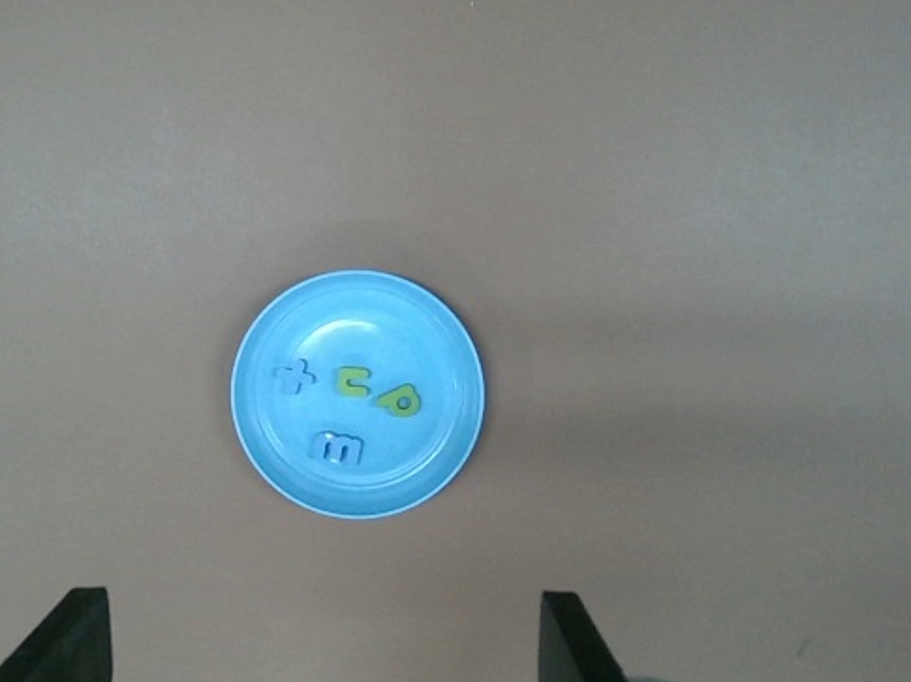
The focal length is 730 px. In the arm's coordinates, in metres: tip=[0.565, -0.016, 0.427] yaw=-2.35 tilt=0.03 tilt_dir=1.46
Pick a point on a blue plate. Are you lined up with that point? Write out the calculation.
Blue plate: at (357, 387)
Where the gripper would land: (371, 377)
Offset right in the image ≈ -0.011 m
Offset up in the image ≈ -0.008 m
Image right, in the arm's axes = (cos(yaw), sin(yaw)) = (cos(-2.35), sin(-2.35)) = (-0.703, -0.711)
Image up, in the arm's axes = (-sin(yaw), cos(yaw)) = (0.711, -0.703)
Move = offset right * image right + offset up * image up = -0.011 * (-0.703, -0.711) + (-0.008) * (0.711, -0.703) = (0.002, 0.013) m
Target = tip + move = (0.565, -0.016) + (0.002, 0.013) = (0.567, -0.003) m
Length of the move = sqrt(0.002^2 + 0.013^2) = 0.013 m
Lined up (within 0.02 m)? 0.013 < 0.02, so yes
